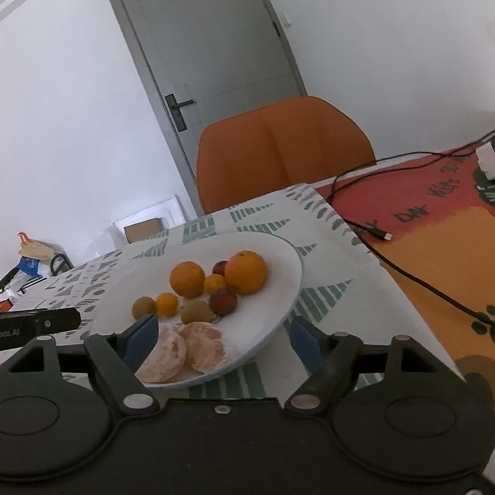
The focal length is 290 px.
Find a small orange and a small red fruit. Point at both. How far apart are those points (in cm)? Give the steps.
Small orange: pixel (247, 269), depth ~ 25.6 cm
Small red fruit: pixel (224, 303), depth ~ 24.9 cm
Gap across the image ~ 3.7 cm
Depth gap = 25.6 - 24.9 = 0.7 cm
Total distance = sqrt(gap across the image**2 + depth gap**2) = sqrt(3.7**2 + 0.7**2) = 3.8 cm
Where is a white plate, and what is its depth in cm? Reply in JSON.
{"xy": [249, 329], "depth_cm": 22.5}
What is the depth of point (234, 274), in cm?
26.1
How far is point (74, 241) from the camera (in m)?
1.818
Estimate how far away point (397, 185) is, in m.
0.372
